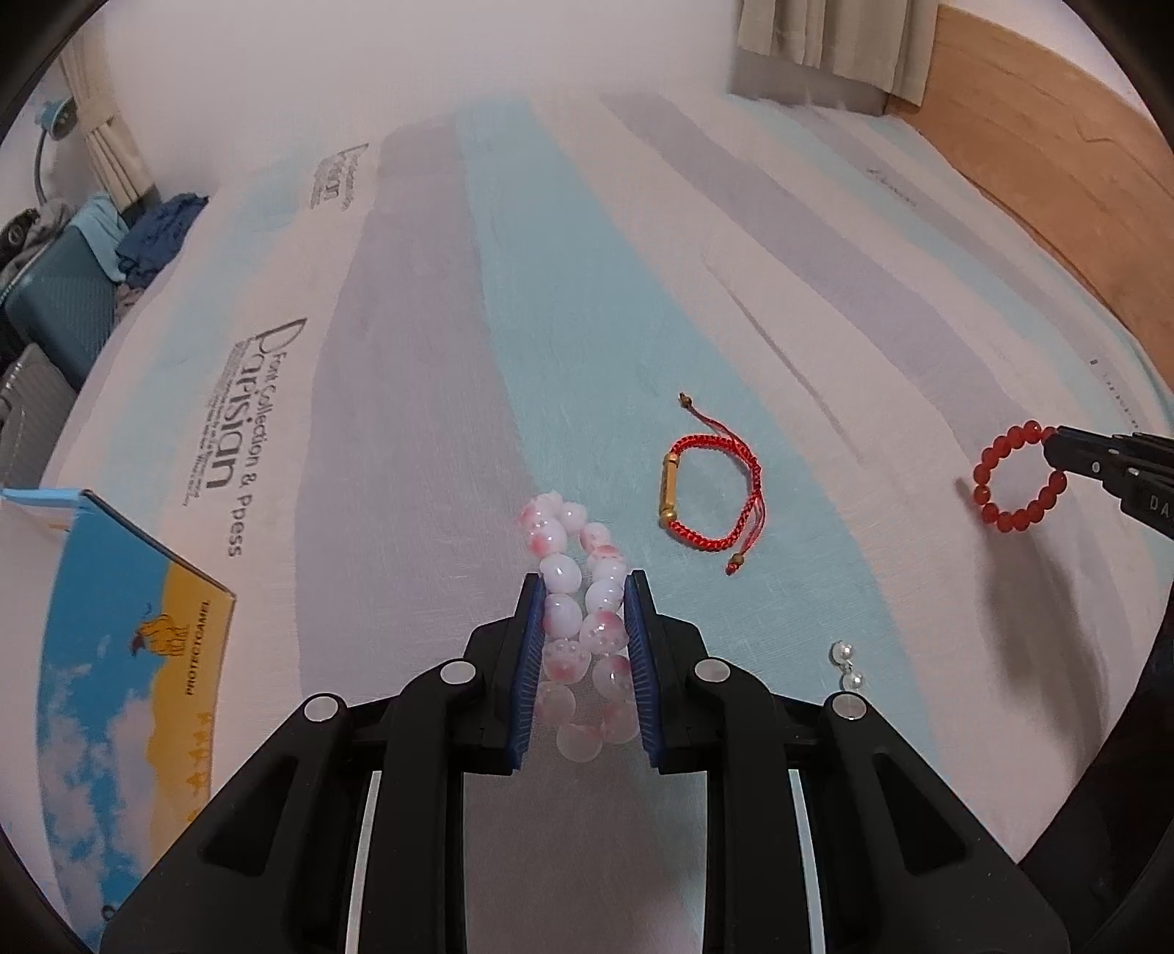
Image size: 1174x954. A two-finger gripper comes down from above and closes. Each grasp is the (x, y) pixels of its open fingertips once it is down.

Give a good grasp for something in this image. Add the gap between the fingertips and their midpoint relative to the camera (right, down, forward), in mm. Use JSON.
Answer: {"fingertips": [[664, 553], [716, 433]], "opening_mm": 84, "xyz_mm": [59, 3, 235]}

